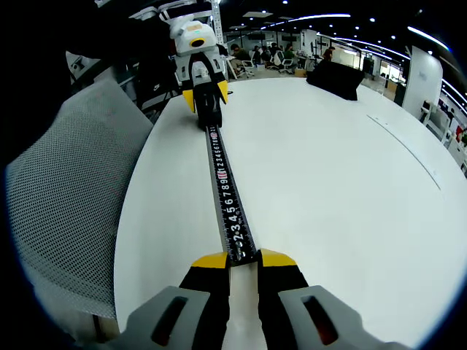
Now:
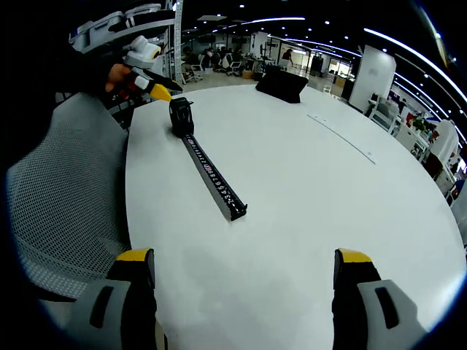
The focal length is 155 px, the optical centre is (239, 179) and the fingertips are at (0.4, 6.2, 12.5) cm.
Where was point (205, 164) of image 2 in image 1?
[221, 168]
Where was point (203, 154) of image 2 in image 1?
[223, 154]
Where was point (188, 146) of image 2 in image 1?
[208, 141]
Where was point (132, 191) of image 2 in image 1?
[135, 192]
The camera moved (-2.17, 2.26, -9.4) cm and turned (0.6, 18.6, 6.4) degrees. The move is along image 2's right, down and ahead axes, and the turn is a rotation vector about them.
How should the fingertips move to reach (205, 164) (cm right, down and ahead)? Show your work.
Same point in image 1: (221, 168)
Lens distortion: small
With the camera's turn undone = (221, 168) rotated by (-0.6, -18.6, -6.4) degrees = (165, 174)
Parallax in x = 165 − 205 = -40 px
Pixels from centre = 165 − 239 = -74 px
Depth = (focal length × move right − pixels from centre × move ahead) / parallax = (155 × (-2.17) − (-74) × (-9.4)) / (-40) = (-336.35 − 695.6) / (-40) = -1031.95 / (-40) = 25.8 cm
Right of the camera = (x − centre x) × depth / focal length = (205 − 239) × 25.8 / 155 = -5.7 cm
Down from the camera = (y − centre y) × depth / focal length = (164 − 179) × 25.8 / 155 = -2.5 cm
From the fingertips = (right, down, depth) − fingertips = (-5.7, -2.5, 25.8) − (0.4, 6.2, 12.5) = (-6.1, -8.7, 13.3) cm
Would the fingertips close on that exact spot? no
